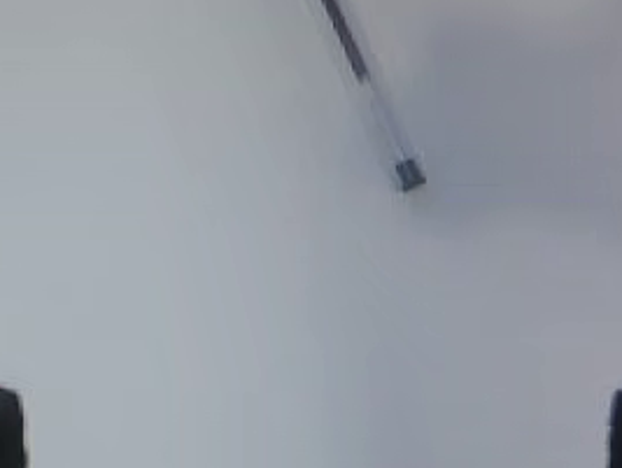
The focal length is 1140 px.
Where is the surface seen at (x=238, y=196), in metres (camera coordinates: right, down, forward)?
(-0.023, -0.012, 0.366)

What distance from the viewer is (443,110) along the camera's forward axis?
375mm

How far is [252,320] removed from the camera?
361mm

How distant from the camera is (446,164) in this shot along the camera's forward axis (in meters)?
0.372

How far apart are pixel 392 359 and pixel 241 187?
0.238 ft

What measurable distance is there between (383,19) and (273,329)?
10.9 cm

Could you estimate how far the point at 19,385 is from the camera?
1.158 feet

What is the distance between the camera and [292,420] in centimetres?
35.7

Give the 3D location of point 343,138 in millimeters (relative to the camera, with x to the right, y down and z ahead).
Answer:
(11, -31, 371)

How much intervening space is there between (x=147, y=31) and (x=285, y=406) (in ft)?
0.423

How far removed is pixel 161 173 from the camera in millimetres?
366

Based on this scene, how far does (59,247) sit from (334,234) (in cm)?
8.7

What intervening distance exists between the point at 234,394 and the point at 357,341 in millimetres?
42

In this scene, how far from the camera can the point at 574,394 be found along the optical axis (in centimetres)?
36.4

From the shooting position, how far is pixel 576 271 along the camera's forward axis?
37.0cm

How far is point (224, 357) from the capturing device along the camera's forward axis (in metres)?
0.358

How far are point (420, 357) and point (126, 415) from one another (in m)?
0.093

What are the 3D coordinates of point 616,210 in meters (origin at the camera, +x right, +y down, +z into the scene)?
(0.099, -0.008, 0.373)
